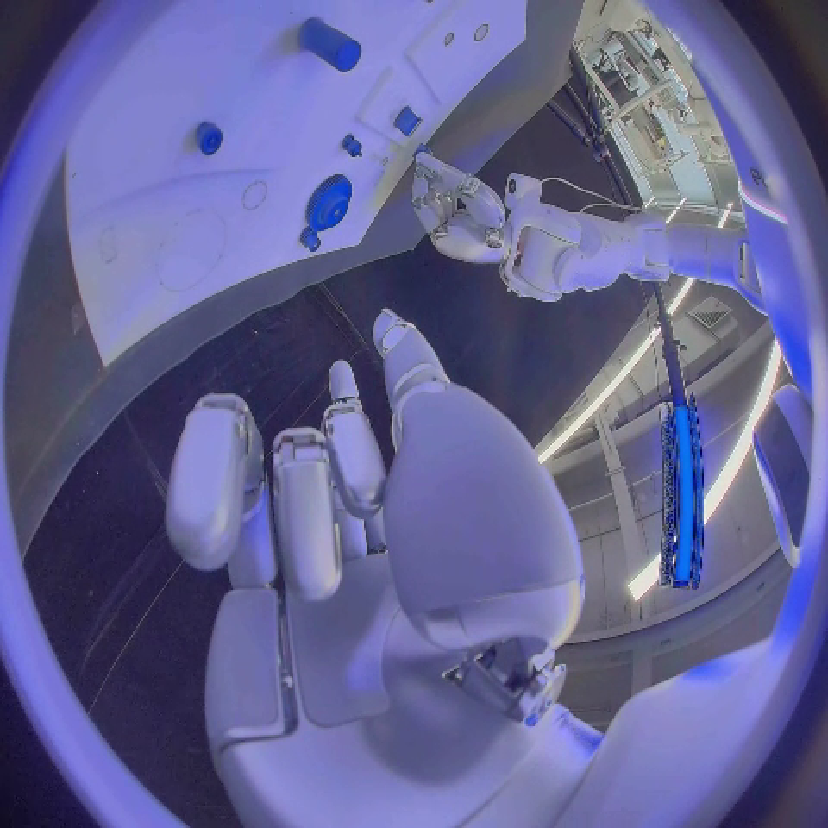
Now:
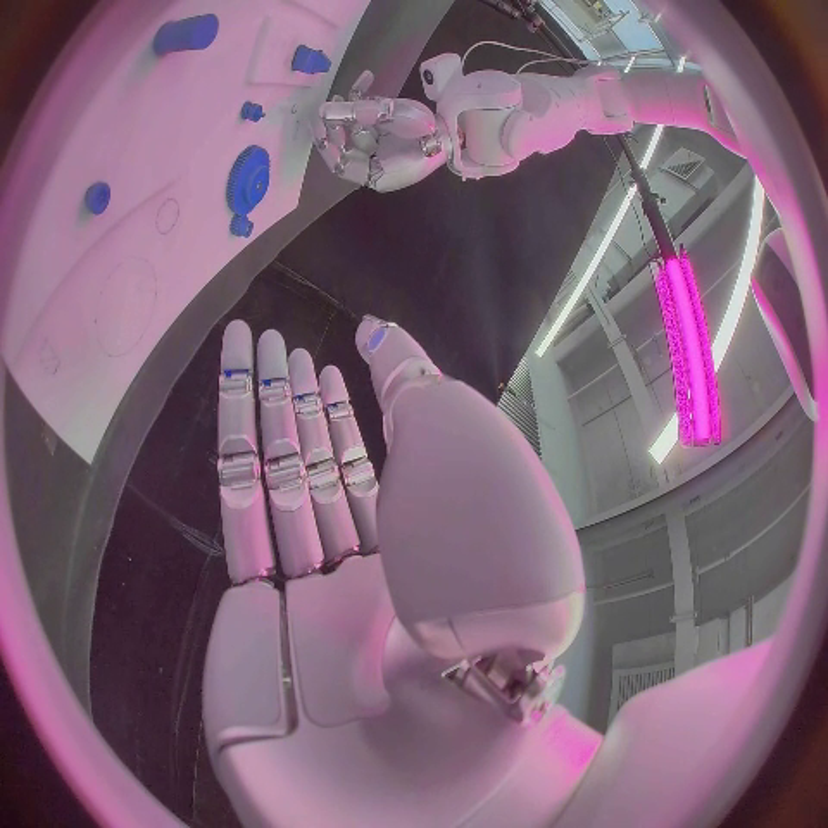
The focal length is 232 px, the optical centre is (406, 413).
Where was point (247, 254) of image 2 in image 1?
[305, 265]
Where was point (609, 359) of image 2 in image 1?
[605, 487]
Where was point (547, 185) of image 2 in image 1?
[580, 307]
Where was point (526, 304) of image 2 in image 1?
[537, 412]
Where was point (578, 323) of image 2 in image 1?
[582, 444]
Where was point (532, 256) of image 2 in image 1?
[551, 368]
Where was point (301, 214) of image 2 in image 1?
[358, 253]
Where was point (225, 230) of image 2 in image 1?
[295, 235]
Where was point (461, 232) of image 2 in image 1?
[492, 325]
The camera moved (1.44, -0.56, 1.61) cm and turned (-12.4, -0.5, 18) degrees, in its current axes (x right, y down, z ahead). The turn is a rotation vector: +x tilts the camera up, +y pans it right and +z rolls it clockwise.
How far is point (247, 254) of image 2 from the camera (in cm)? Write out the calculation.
In image 1: (305, 265)
Lens distortion: too large to triangulate
Depth by eye ≈ 24.7 cm
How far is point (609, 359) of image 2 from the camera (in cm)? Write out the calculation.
In image 1: (605, 487)
Lens distortion: too large to triangulate
Depth by eye ≈ 205.6 cm
